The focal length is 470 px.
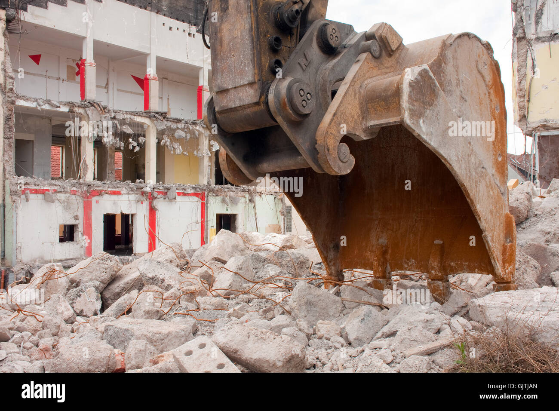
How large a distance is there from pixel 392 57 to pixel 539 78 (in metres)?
12.7

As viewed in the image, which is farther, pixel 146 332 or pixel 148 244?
pixel 148 244

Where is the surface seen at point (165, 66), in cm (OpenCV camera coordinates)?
(-593, -721, 2462)

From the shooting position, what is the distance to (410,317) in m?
3.47

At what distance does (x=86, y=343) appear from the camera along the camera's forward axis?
3.35m

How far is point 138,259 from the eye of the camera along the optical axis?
6.59m

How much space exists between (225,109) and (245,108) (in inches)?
6.2

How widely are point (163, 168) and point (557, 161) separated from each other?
19.4 m

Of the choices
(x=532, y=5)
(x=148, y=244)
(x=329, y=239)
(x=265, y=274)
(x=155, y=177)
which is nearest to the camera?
(x=329, y=239)

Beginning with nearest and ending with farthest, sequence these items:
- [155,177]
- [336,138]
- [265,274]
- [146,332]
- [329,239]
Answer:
[336,138]
[146,332]
[329,239]
[265,274]
[155,177]

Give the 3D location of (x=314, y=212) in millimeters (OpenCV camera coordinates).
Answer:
(342, 70, 4684)

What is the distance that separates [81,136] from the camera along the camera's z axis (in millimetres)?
21516

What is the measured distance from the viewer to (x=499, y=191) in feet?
12.5

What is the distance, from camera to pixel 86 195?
18.3 metres

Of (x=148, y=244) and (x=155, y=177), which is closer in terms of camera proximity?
(x=148, y=244)

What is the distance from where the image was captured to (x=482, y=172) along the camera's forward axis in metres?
3.60

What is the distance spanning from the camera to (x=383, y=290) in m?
4.48

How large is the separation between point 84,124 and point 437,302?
19.6m

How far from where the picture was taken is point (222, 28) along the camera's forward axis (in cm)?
319

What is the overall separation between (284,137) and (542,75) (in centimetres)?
1334

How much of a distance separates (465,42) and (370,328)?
225 centimetres

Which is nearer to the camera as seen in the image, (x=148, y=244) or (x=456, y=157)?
(x=456, y=157)

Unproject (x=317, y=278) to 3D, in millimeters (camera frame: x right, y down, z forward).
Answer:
(414, 798, 5156)
